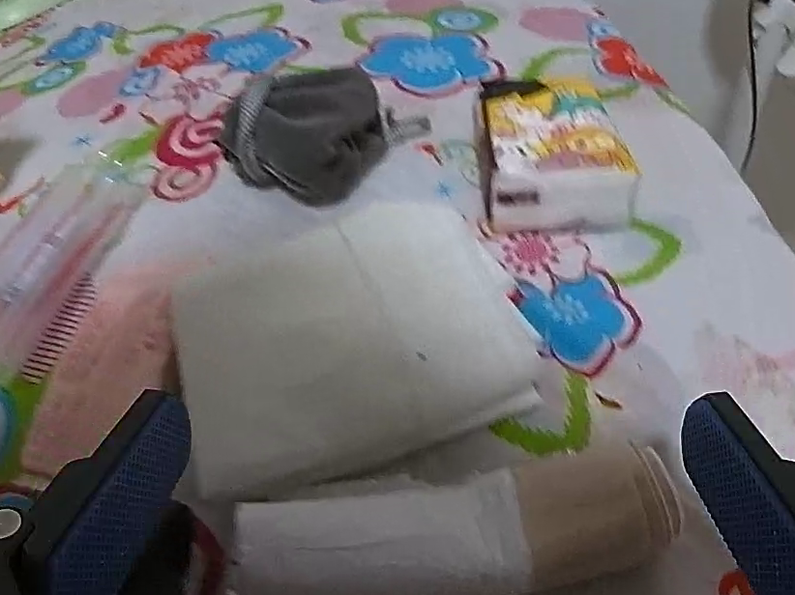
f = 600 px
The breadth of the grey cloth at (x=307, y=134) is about 0.064 metres.
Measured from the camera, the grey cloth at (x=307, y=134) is 0.202 metres away.
